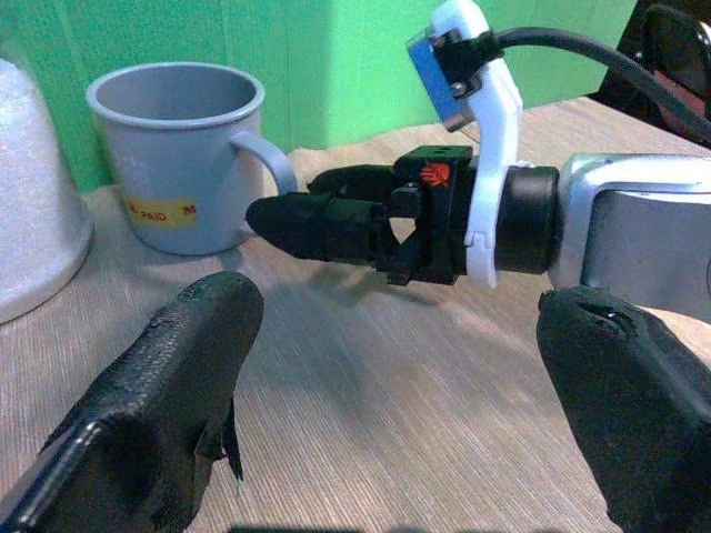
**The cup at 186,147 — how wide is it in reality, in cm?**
7.5 cm.

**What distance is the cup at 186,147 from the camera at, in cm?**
20.0 cm.

